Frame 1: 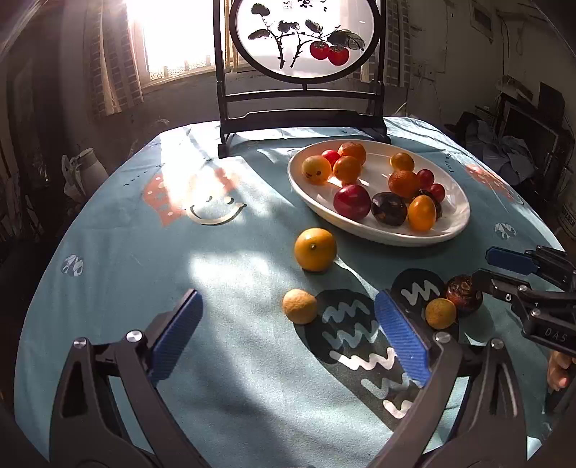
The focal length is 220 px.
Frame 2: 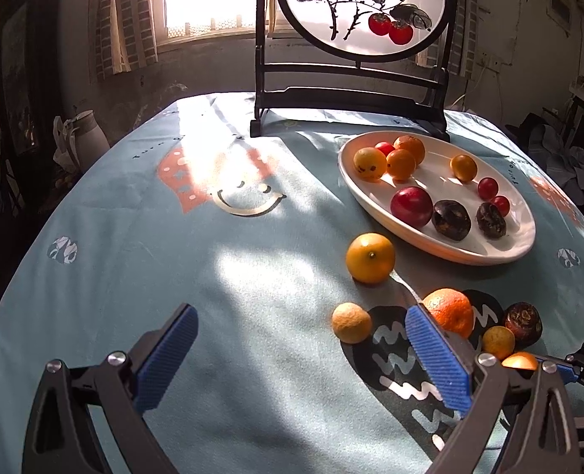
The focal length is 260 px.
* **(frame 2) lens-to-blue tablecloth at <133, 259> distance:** 19.8 centimetres
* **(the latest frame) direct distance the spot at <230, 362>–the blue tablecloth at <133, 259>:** 12.8 centimetres
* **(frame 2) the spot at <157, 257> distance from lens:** 20.2 centimetres
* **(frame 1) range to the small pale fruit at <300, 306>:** 15.2 centimetres
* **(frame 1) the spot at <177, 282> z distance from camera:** 18.4 centimetres
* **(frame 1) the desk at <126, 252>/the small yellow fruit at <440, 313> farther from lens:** the desk
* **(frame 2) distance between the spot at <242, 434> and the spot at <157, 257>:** 15.6 centimetres
